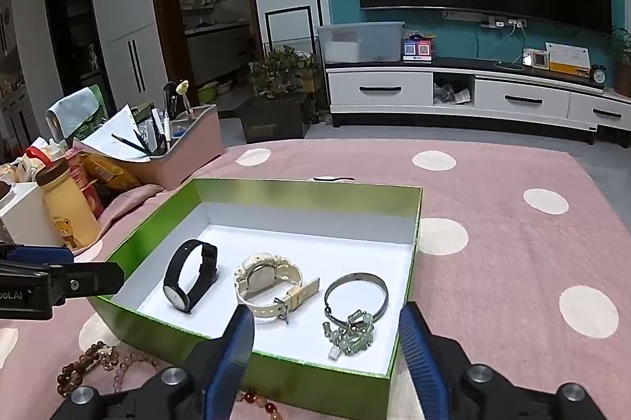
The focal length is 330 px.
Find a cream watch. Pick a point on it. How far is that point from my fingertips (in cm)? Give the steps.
Where the fingertips would meet: at (331, 317), depth: about 12.9 cm
Cream watch: at (259, 271), depth: about 30.1 cm
Ahead = object depth - fingertip depth = 30.1 - 12.9 = 17.2 cm
Right of the fingertips: about -6.5 cm
Down from the fingertips: about 0.6 cm
Straight-line distance = sqrt(ahead^2 + right^2 + down^2) = sqrt(17.2^2 + (-6.5)^2 + 0.6^2) = 18.4 cm
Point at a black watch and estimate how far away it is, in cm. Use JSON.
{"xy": [184, 300], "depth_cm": 29.0}
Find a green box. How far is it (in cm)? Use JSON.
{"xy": [340, 227], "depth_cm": 36.5}
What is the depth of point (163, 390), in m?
0.067
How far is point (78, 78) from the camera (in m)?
2.790
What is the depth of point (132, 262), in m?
0.301
